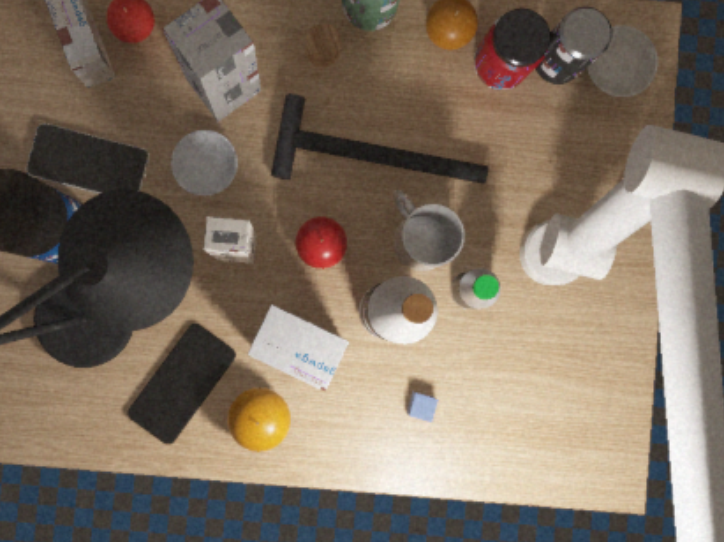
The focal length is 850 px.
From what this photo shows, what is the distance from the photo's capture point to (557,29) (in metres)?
1.07

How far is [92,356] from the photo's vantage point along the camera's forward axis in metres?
1.09

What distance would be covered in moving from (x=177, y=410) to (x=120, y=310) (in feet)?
1.05

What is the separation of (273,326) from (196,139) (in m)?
0.31

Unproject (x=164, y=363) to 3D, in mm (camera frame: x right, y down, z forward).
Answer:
(-260, 122, 1109)

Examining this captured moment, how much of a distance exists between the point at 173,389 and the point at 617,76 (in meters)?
0.73

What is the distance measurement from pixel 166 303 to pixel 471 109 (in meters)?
0.54

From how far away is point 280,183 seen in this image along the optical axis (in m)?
1.14

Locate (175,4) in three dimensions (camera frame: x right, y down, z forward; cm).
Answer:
(-25.2, -35.9, 114.5)

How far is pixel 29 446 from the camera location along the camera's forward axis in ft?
3.60

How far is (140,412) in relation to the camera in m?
1.10

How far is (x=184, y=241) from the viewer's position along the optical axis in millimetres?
846

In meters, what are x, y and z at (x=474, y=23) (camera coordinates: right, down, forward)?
(0.146, -0.322, 1.120)

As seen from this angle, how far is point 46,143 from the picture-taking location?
1.11 meters

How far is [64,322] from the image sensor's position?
40.75 inches

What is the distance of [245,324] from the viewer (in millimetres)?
1128
